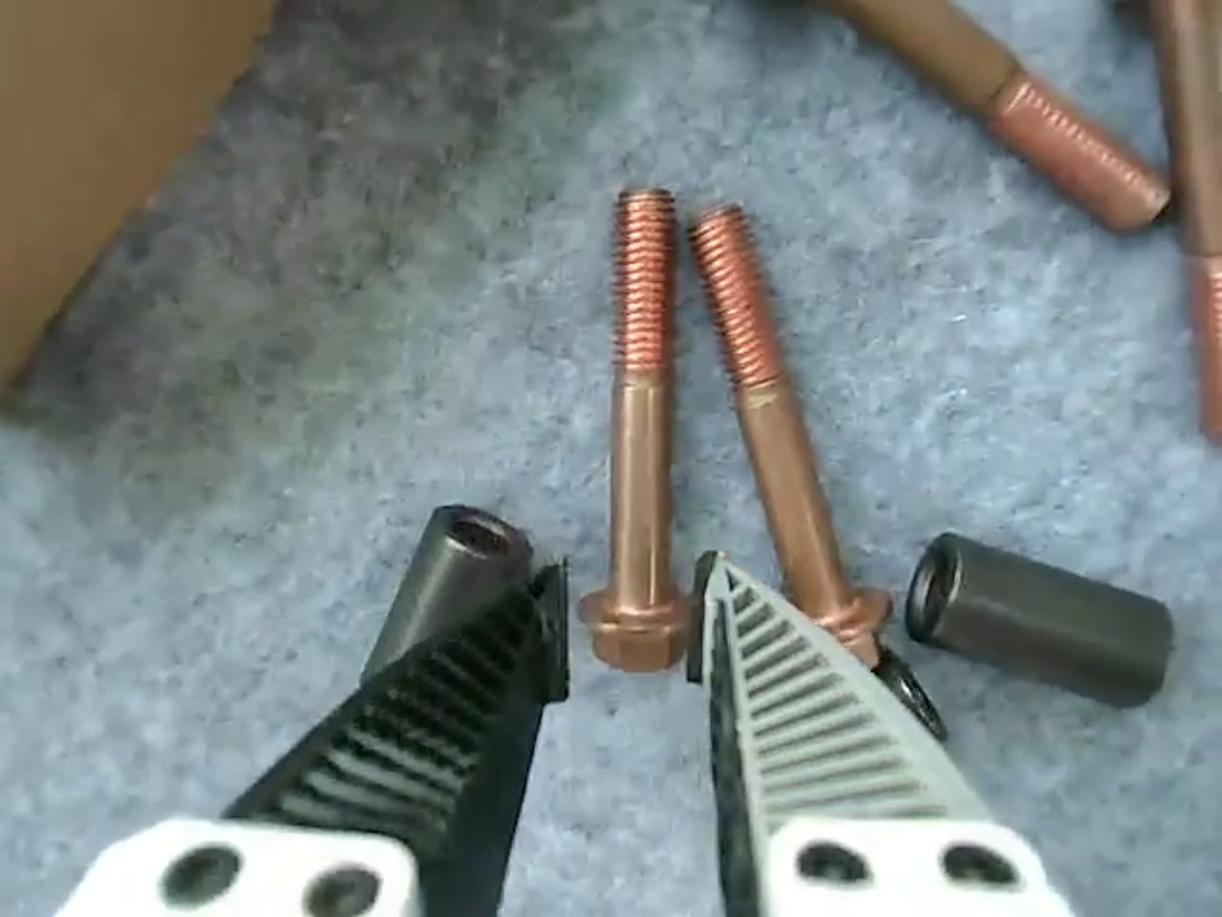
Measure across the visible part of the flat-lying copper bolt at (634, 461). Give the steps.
Actual span ≈ 7.3 cm
Opposite edges: (634, 190), (634, 671)
Span in the image = 671 - 190 = 481 px
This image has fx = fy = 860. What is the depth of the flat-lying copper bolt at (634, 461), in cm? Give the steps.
Depth = focal length × actual span / span in the image = 860 × 7.3 / 481 = 13.1 cm
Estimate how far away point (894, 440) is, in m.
0.137
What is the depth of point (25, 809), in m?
0.168
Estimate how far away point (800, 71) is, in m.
0.128
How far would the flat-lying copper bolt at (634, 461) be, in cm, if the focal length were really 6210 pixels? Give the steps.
Depth = focal length × actual span / span in the image = 6210 × 7.3 / 481 = 94.2 cm
